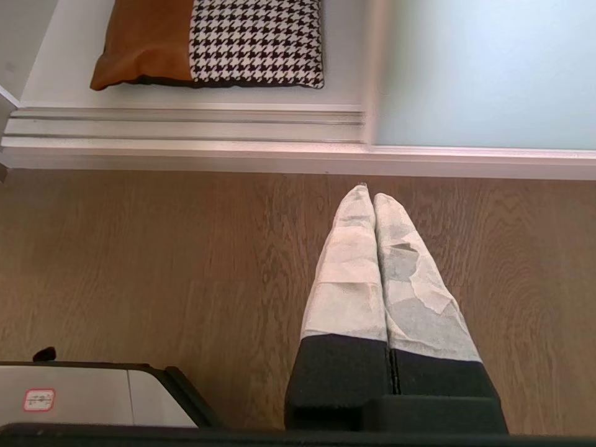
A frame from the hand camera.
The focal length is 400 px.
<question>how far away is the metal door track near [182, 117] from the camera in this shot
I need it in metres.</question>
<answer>0.789 m.</answer>
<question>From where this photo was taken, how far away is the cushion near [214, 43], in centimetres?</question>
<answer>70.9 cm.</answer>
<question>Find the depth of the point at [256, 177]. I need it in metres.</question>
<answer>0.806 m.</answer>
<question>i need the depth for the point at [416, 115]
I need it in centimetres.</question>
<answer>65.3 cm.</answer>
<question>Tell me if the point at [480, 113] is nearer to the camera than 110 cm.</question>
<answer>Yes.</answer>
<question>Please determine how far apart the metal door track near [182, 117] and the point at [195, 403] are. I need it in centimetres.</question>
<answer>53.5 cm.</answer>
